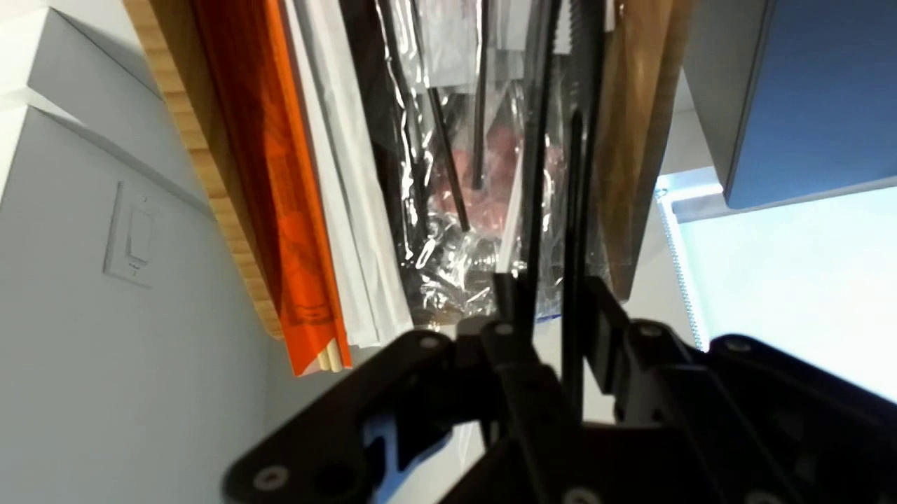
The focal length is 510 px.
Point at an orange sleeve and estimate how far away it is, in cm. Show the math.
Location: (280, 189)
Edge pixels: (242, 189), (314, 174)
Apparent size = √((314 − 242)² + (189 − 174)²) = 74 px
Physical size ≈ 2.9 cm
Depth = focal length × physical size ÷ apparent size = 510 × 2.9 ÷ 74 = 20.0 cm
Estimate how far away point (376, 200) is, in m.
0.210
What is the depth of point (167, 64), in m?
0.156
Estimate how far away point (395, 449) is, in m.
0.104
